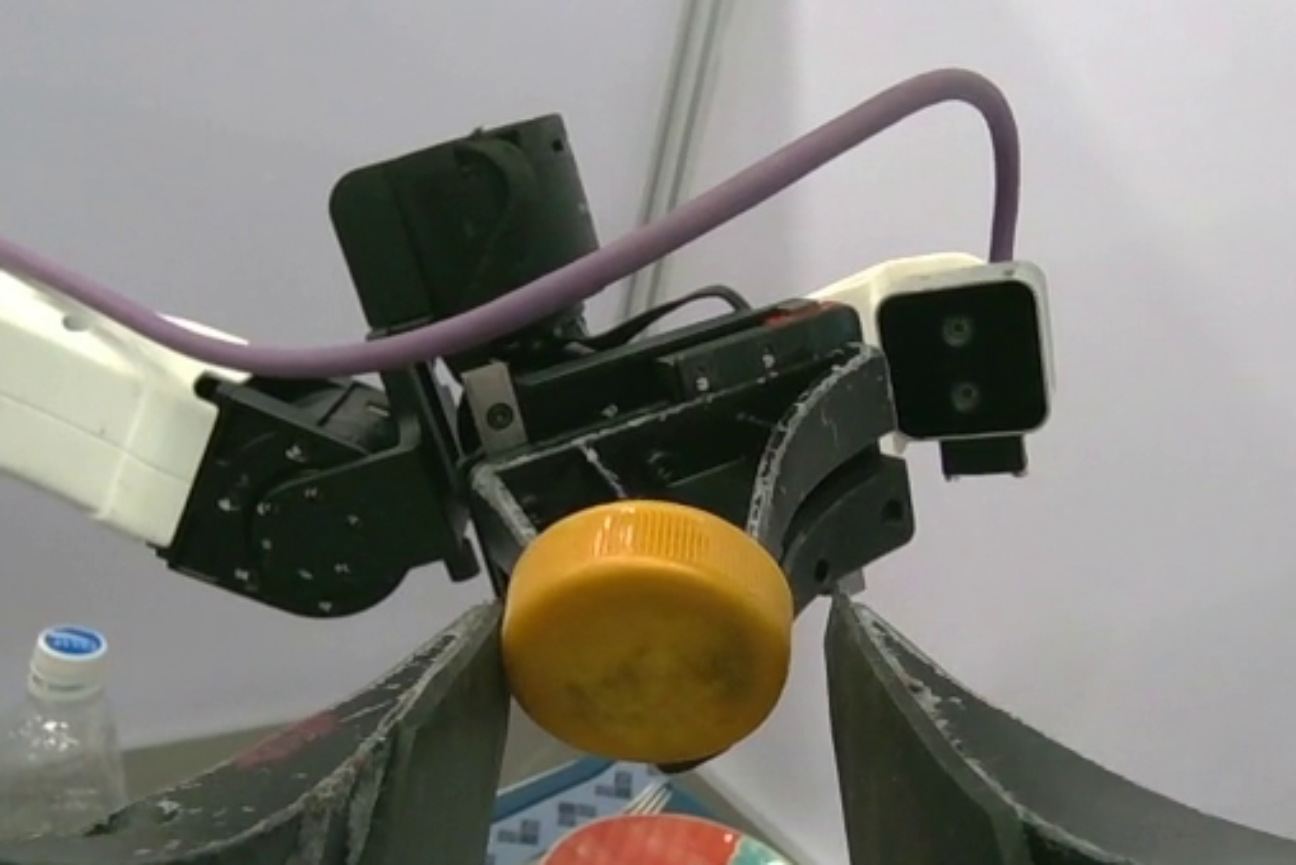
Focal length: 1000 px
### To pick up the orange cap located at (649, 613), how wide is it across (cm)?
3.7 centimetres

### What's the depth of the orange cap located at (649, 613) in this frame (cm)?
12.6 centimetres

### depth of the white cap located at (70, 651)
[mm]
473 millimetres

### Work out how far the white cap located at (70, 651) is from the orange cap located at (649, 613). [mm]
458 millimetres

